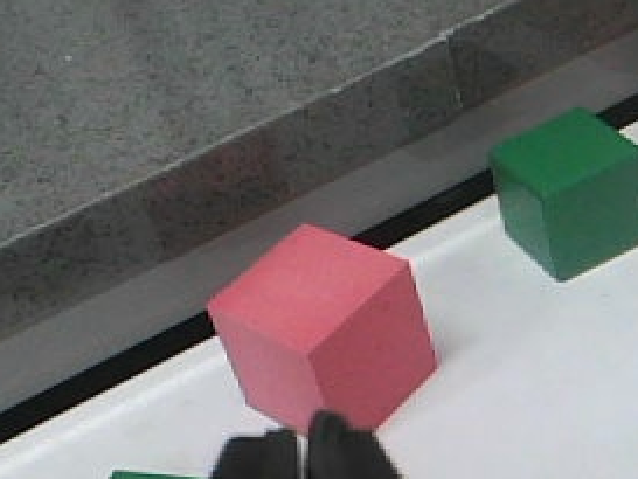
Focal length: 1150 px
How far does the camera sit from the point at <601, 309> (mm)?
474 mm
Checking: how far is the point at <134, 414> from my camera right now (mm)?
496 mm
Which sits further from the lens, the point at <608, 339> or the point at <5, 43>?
the point at <5, 43>
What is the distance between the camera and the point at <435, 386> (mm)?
464 mm
